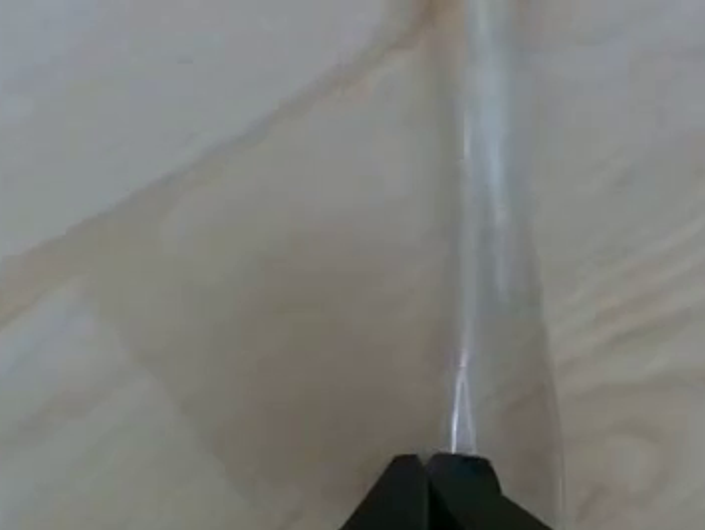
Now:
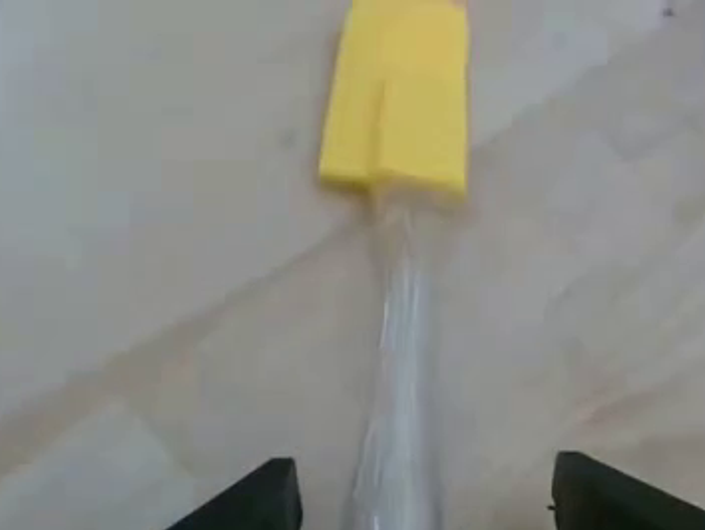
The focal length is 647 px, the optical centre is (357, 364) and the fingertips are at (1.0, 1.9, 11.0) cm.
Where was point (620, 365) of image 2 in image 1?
[670, 275]
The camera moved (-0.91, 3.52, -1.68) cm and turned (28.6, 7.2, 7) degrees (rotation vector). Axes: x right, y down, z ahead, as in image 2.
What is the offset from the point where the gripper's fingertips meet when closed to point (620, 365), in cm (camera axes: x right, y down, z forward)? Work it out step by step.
Same point in image 1: (670, 275)
Lens distortion: small
Corrected for the turn = (670, 275) rotated by (-28.6, -7.2, -7) degrees = (592, 571)
Parallax in y = 571 - 365 = 206 px
Pixels from centre = 571 - 364 = 207 px
Depth = (focal length × move down - pixels from centre × move ahead) / parallax = (647 × 3.52 - 207 × (-1.68)) / 206 = (2277.44 - (-347.76)) / 206 = 2625.2 / 206 = 12.7 cm
Right of the camera = (x - centre x) × depth / focal length = (620 - 357) × 12.7 / 647 = 5.2 cm
Down from the camera = (y - centre y) × depth / focal length = (365 - 364) × 12.7 / 647 = 0.0 cm
From the fingertips = (right, down, depth) - fingertips = (5.2, 0.0, 12.7) - (1.0, 1.9, 11.0) = (4.2, -1.9, 1.7) cm
Would the fingertips close on that exact spot? no
